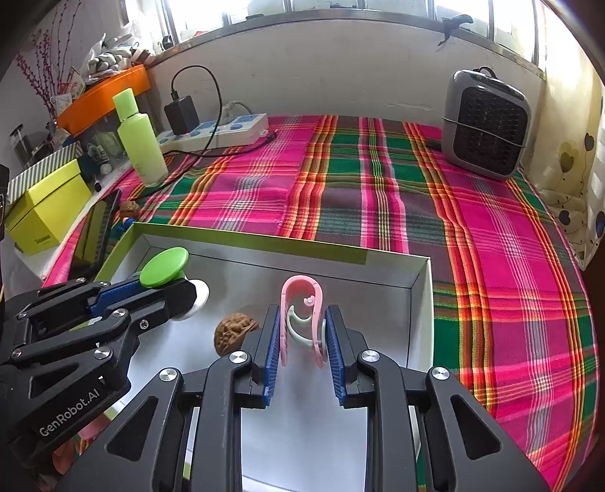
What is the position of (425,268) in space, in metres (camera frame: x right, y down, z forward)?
(0.071, 0.008, 0.120)

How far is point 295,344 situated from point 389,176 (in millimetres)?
195

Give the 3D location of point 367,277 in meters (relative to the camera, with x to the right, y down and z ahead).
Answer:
(0.043, 0.015, 0.147)

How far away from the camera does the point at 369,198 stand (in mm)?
205

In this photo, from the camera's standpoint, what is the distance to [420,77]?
0.310 m

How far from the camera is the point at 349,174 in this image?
0.773 ft

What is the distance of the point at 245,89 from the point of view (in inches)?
16.04

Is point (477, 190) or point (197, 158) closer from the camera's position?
point (477, 190)

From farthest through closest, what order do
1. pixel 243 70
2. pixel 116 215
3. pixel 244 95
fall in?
pixel 244 95 → pixel 243 70 → pixel 116 215

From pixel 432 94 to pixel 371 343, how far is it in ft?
1.573

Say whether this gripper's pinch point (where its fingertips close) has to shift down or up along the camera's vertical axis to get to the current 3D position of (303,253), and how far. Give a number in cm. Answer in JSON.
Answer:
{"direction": "up", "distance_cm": 3.7}

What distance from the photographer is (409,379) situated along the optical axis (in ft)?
0.221

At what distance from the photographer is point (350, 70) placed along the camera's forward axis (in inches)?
13.48

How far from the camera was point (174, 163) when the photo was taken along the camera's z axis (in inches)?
12.73

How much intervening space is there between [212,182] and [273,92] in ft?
1.003

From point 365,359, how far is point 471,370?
0.098 metres

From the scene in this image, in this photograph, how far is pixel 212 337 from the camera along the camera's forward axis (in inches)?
5.57

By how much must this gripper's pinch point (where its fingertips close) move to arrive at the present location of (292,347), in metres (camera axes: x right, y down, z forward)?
(-0.006, 0.020, 0.004)

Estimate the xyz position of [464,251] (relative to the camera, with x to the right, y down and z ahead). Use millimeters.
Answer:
(137, -3, 160)

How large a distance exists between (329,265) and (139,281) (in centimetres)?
11.5

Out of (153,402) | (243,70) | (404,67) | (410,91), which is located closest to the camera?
(153,402)

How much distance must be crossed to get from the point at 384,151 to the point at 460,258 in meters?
0.175

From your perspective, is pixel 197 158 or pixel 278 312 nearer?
pixel 278 312

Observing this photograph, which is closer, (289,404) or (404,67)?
(289,404)

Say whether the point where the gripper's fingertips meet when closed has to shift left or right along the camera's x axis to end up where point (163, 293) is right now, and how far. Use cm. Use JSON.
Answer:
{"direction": "left", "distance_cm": 7.0}

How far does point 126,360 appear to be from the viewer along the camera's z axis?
0.063m

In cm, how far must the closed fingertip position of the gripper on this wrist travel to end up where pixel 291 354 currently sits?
2.4
